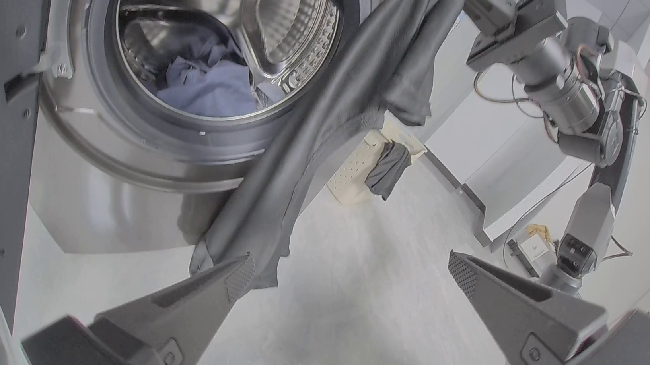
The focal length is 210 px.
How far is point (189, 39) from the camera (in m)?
0.366
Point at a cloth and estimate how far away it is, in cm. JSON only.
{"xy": [383, 178], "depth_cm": 71.5}
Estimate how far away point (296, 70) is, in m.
0.539
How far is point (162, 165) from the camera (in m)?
0.223
